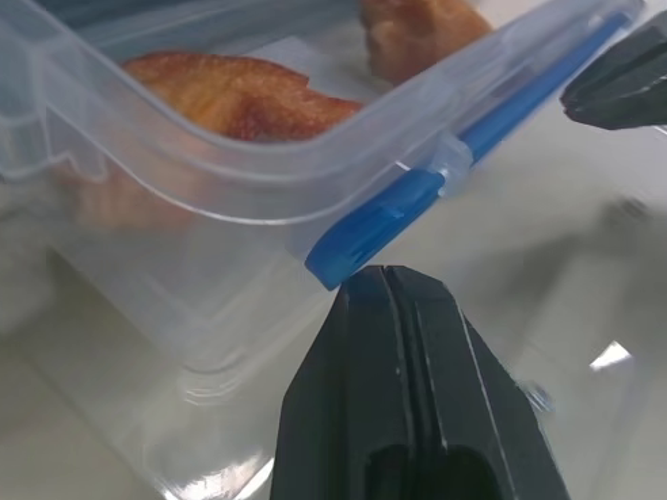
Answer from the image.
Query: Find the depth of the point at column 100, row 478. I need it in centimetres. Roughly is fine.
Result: Roughly 13 centimetres from the viewpoint.
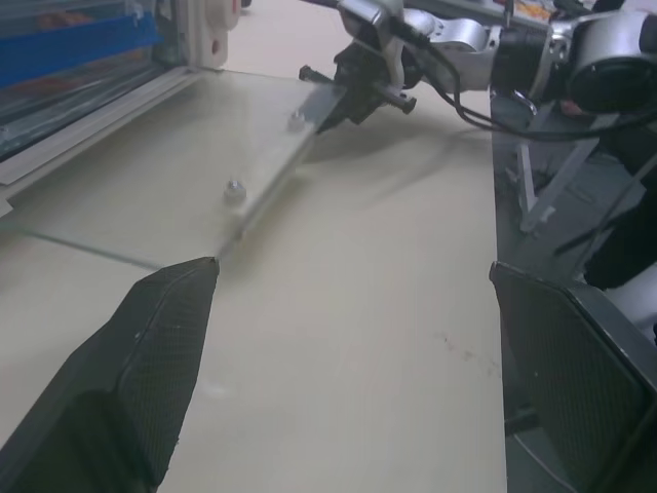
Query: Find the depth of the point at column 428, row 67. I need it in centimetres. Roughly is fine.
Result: Roughly 37 centimetres from the viewpoint.
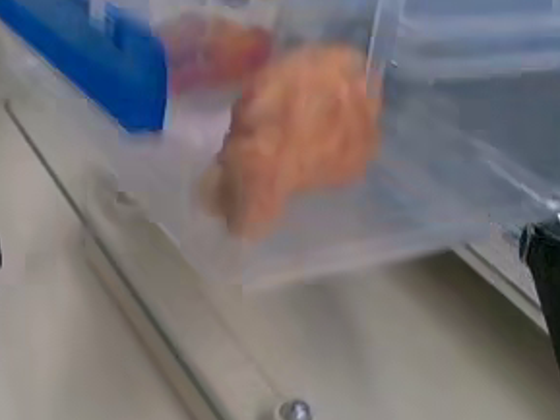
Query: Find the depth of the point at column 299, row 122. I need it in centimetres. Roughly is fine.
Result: Roughly 17 centimetres from the viewpoint.
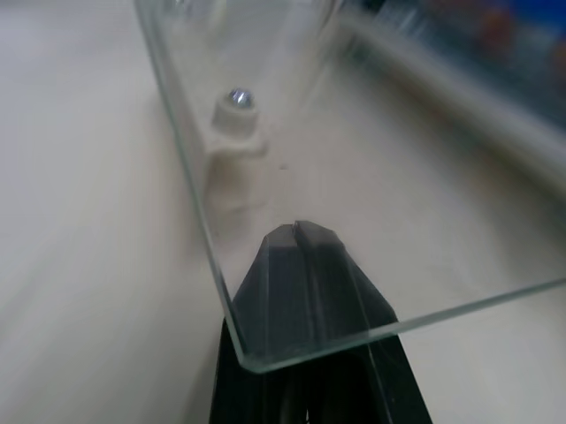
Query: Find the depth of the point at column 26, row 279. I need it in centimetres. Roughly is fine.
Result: Roughly 12 centimetres from the viewpoint.
